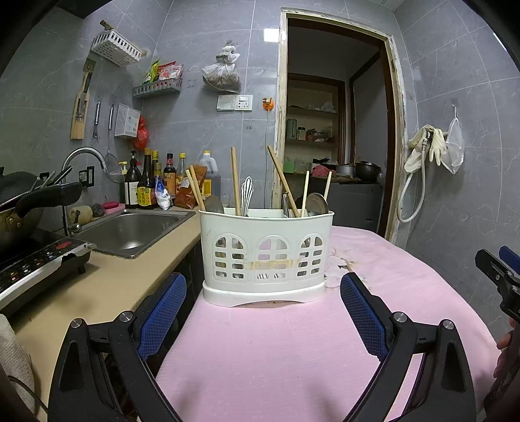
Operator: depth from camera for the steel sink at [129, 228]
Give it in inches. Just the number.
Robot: 27
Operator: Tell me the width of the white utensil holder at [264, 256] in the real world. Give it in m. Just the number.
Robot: 0.17
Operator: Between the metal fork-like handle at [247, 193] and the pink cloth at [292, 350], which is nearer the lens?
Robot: pink cloth
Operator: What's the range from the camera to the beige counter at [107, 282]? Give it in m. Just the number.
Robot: 0.25
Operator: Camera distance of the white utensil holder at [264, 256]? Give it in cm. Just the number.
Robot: 24
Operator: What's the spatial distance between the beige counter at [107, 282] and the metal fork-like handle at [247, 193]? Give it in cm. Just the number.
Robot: 28
